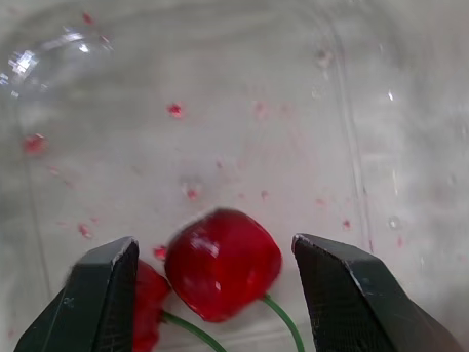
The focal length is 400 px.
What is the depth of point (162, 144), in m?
0.121
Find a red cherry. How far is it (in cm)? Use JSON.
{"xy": [223, 264], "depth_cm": 11.6}
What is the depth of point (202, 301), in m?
0.118
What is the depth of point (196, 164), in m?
0.120
